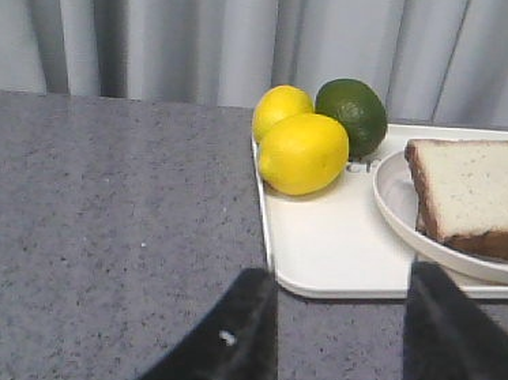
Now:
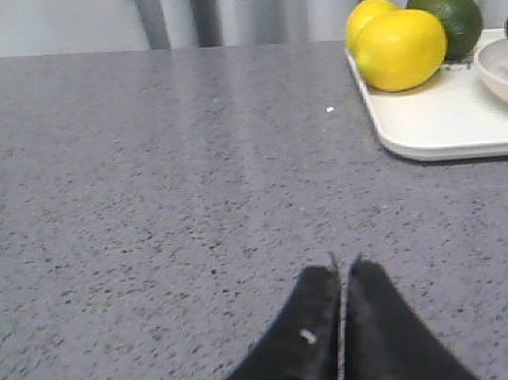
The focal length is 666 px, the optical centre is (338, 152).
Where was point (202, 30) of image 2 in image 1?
[105, 77]
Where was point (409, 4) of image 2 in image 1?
[319, 97]
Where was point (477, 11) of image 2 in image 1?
[384, 114]
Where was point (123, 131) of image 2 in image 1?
[1, 214]
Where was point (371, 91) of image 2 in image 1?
[269, 193]
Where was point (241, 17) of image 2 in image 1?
[149, 71]
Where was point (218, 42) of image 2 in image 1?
[122, 91]
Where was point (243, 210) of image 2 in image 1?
[115, 350]
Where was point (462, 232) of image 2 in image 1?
out of view
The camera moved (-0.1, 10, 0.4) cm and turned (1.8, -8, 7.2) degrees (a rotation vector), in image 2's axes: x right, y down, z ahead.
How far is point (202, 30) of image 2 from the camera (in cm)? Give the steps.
In image 1: (105, 77)
Lens distortion: small
Corrected for the turn = (105, 77) rotated by (-1.8, 8, -7.2) degrees = (199, 123)
Parallax in y = 123 - 30 = 93 px
Pixels from centre = 123 - 152 = -29 px
Depth = (focal length * move down - pixels from centre * move ahead) / parallax = (666 * 10 - (-29) * 0.4) / 93 = (6660 - (-11.6)) / 93 = 6671.6 / 93 = 71.7 cm
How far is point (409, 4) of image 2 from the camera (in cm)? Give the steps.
In image 1: (319, 97)
Lens distortion: small
Corrected for the turn = (319, 97) rotated by (-1.8, 8, -7.2) degrees = (407, 115)
Parallax in y = 115 - 4 = 111 px
Pixels from centre = 115 - 152 = -37 px
Depth = (focal length * move down - pixels from centre * move ahead) / parallax = (666 * 10 - (-37) * 0.4) / 111 = (6660 - (-14.8)) / 111 = 6674.8 / 111 = 60.1 cm
